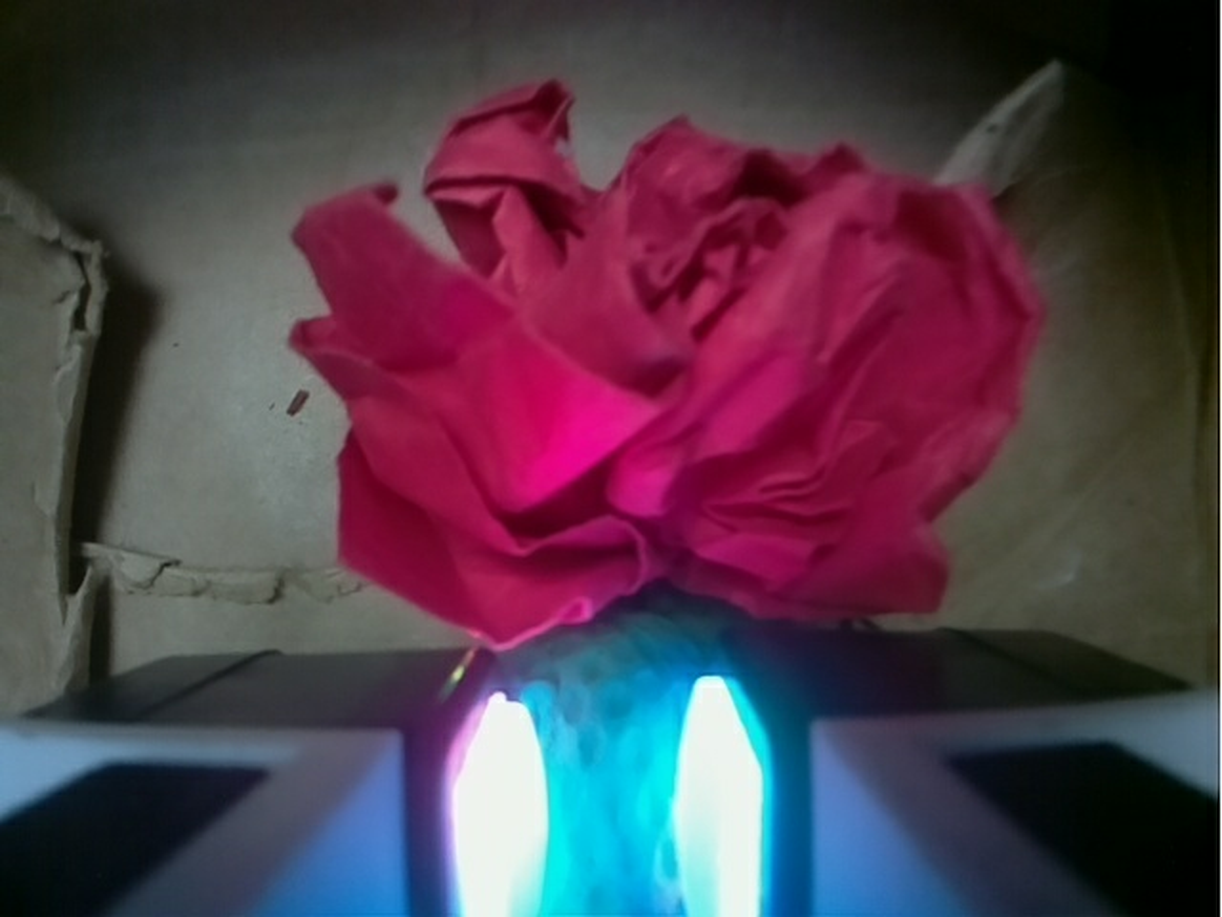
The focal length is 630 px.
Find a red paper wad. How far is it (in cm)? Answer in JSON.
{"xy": [667, 362], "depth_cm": 3.7}
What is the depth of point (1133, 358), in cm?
7.6
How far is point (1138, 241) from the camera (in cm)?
7.5
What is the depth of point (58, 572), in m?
0.078
